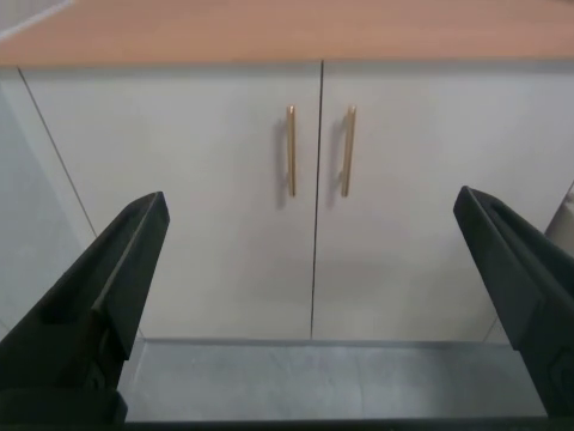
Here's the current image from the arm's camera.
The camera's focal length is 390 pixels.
For this photo, is the point at (48, 155) or the point at (158, 325) closer to the camera?
=> Pretty sure it's the point at (48, 155).
By how much does the camera's distance to the point at (242, 161) exceed its distance to the point at (239, 54)? I need it in centimetres.
=> by 11.2 cm
Judge whether the point at (405, 315) lies more than 35 cm away from the camera. Write 1 for yes and 0 for no.
=> 1
Estimate the real-world distance between the point at (242, 161) and the point at (48, 155). I need it in centimetres.
=> Straight line: 29.9 cm.
Please report the distance between the lens and the point at (190, 95). I need it in centimetres.
=> Depth: 52.2 cm.
How far away from the viewer does the point at (7, 22) sit? I need it in centimetres.
=> Looks like 54.2 cm.
The point at (405, 315) to the point at (7, 22), how far? I need it in centimetres.
=> Somewhere around 86.9 cm.
